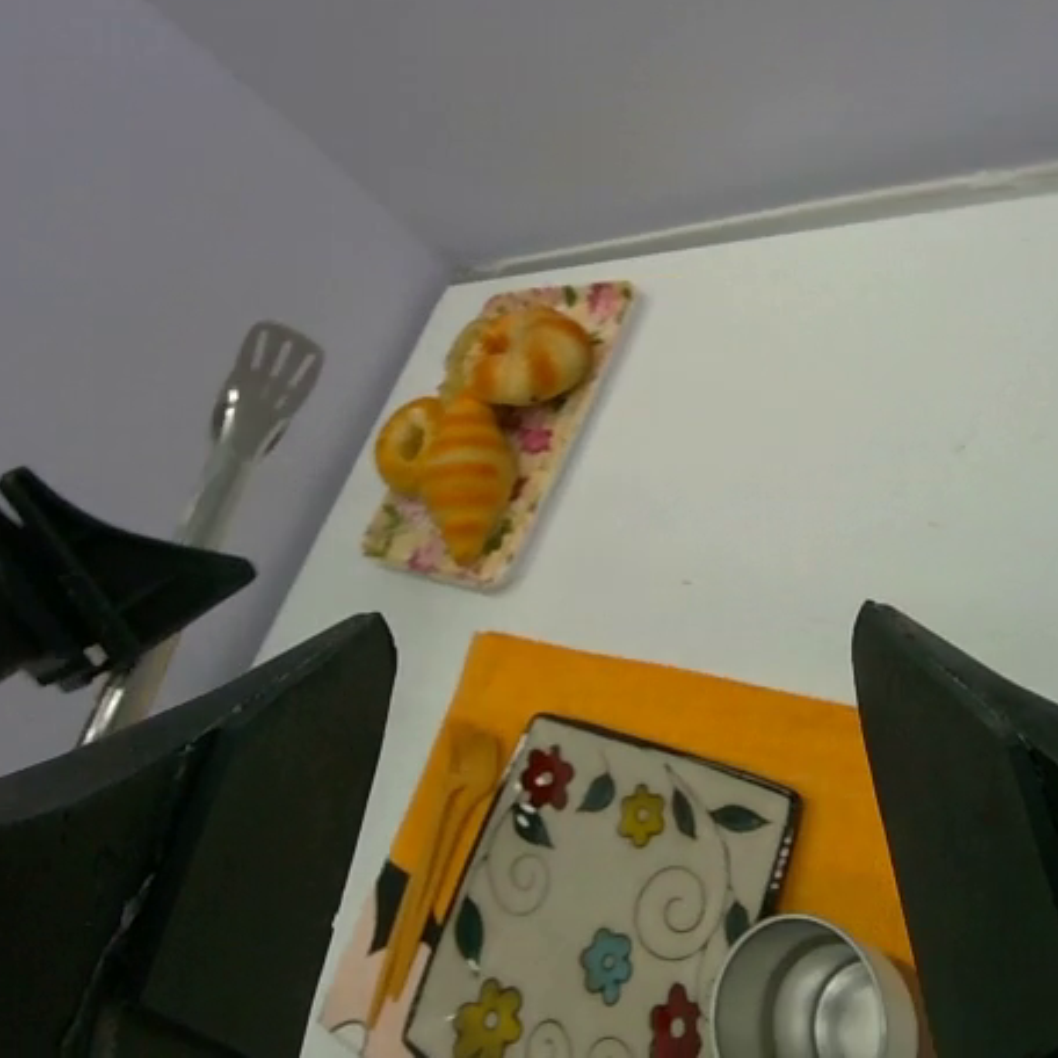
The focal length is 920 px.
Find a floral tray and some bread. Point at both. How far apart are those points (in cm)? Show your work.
Floral tray: at (400, 537), depth ≈ 83.2 cm
Bread: at (467, 479), depth ≈ 73.0 cm
Gap in the image plane ≈ 9.6 cm
Depth gap = 83.2 - 73.0 = 10.2 cm
Distance = √(gap in the image plane² + depth gap²) = √(9.6² + 10.2²) = 14.0 cm
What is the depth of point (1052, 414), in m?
0.512
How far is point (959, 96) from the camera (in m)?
0.597
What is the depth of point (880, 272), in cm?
64.6
